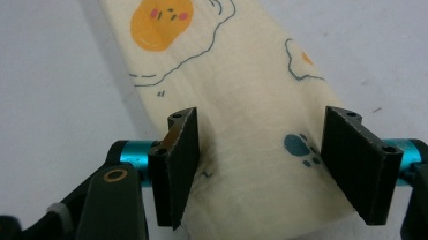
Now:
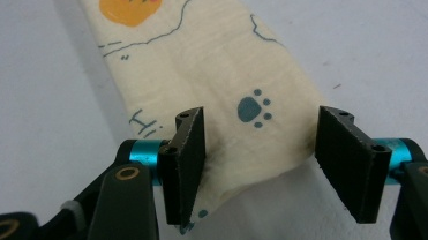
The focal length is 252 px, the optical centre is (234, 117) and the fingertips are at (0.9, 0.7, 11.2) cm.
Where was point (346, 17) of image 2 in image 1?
[389, 30]
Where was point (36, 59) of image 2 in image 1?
[62, 69]
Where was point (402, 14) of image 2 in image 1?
out of view
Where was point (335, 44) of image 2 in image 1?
[375, 60]
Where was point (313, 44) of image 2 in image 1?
[350, 60]
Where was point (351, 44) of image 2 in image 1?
[394, 61]
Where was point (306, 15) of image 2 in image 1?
[343, 26]
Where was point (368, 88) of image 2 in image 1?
[413, 113]
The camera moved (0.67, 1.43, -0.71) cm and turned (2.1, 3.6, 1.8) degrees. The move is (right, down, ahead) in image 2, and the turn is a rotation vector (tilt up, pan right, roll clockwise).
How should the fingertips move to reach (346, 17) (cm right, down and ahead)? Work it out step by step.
Same point in image 1: (389, 30)
Lens distortion: small
With the camera's turn undone = (389, 30) rotated by (-2.1, -3.6, -1.8) degrees = (364, 39)
Shift in y = 39 − 17 = 22 px
Pixels from centre = 39 − 117 = -78 px
Depth = (focal length × move down − pixels from centre × move ahead) / shift = (252 × 1.43 − (-78) × (-0.71)) / 22 = (360.36 − 55.38) / 22 = 304.98 / 22 = 13.9 cm
Right of the camera = (x − centre x) × depth / focal length = (346 − 234) × 13.9 / 252 = 6.2 cm
Down from the camera = (y − centre y) × depth / focal length = (17 − 117) × 13.9 / 252 = -5.5 cm
From the fingertips = (right, down, depth) − fingertips = (6.2, -5.5, 13.9) − (0.9, 0.7, 11.2) = (5.3, -6.2, 2.7) cm
Between the fingers? no
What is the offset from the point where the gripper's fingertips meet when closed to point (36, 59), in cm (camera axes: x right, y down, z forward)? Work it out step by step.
Same point in image 1: (62, 69)
Lens distortion: small
With the camera's turn undone = (62, 69) rotated by (-2.1, -3.6, -1.8) degrees = (38, 82)
Shift in y = 82 − 59 = 23 px
Pixels from centre = 82 − 117 = -35 px
Depth = (focal length × move down − pixels from centre × move ahead) / shift = (252 × 1.43 − (-35) × (-0.71)) / 23 = (360.36 − 24.85) / 23 = 335.51 / 23 = 14.6 cm
Right of the camera ≈ -11.7 cm
Down from the camera ≈ -3.4 cm
From the fingertips = (right, down, depth) − fingertips = (-11.7, -3.4, 14.6) − (0.9, 0.7, 11.2) = (-12.6, -4.1, 3.4) cm
Between the fingers? no
